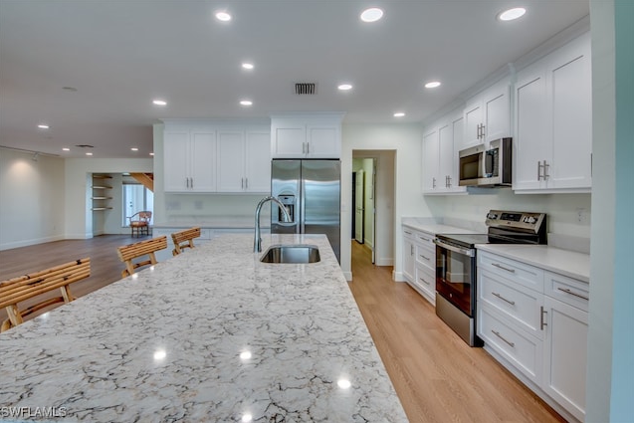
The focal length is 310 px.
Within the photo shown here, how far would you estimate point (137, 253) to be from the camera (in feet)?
6.74

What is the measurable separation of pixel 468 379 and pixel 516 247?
1.08 metres

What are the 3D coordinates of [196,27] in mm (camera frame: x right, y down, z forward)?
(-816, -1248, 2110)

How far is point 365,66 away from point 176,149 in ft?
10.5

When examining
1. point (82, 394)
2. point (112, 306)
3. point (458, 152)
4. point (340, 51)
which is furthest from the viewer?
point (458, 152)

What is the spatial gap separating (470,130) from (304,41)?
2048 millimetres

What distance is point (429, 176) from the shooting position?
14.5 feet

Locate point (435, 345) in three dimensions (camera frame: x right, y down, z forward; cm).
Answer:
(105, 119, 275)

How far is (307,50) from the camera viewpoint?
2.42 meters

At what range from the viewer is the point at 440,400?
1993 millimetres

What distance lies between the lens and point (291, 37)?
2.23 metres

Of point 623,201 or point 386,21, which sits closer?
point 623,201

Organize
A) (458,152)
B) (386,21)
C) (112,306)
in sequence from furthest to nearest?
(458,152) → (386,21) → (112,306)

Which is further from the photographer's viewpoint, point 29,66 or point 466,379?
point 29,66

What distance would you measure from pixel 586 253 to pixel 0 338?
10.2 feet

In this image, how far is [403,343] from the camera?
9.11 ft

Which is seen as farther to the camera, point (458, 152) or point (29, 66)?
point (458, 152)

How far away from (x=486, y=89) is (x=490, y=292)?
1.94 m

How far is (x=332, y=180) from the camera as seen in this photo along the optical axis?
4.29m

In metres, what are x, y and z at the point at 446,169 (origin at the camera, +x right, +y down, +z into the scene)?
(1.64, -0.53, 3.94)

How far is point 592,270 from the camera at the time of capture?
125cm

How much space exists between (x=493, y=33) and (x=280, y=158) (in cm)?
283

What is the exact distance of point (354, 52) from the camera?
245 centimetres
